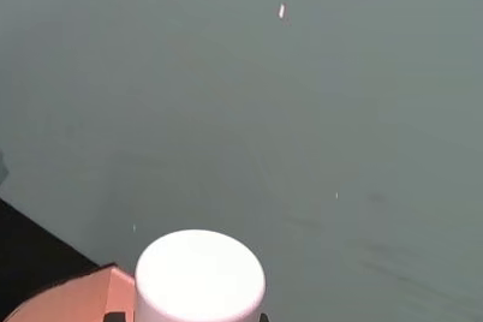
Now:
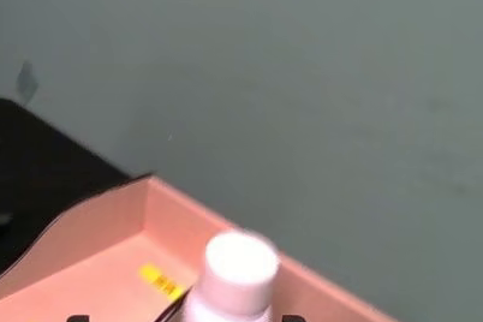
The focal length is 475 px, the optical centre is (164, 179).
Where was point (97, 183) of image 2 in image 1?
[61, 272]
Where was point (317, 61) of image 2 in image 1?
[269, 161]
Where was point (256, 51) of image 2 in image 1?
[214, 149]
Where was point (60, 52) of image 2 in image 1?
[31, 142]
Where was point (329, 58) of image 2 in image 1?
[279, 158]
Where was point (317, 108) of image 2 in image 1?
[270, 203]
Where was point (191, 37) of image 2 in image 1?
[155, 135]
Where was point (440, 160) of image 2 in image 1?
[381, 253]
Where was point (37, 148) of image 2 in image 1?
[3, 234]
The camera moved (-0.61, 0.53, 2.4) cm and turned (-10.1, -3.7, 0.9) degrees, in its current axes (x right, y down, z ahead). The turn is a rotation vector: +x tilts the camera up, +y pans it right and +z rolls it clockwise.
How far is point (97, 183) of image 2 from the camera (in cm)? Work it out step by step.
Same point in image 1: (61, 272)
Lens distortion: small
Corrected for the turn = (61, 272) rotated by (10.1, 3.7, -0.9) degrees = (95, 188)
Parallax in y = 188 − 183 = 5 px, too small to triangulate
Estimated depth ≈ 63.4 cm
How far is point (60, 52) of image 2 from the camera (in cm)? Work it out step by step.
Same point in image 1: (31, 142)
Lens distortion: small
Corrected for the turn = (31, 142) rotated by (10.1, 3.7, -0.9) degrees = (59, 59)
Parallax in y = 59 − 52 = 7 px, too small to triangulate
Estimated depth ≈ 71.1 cm
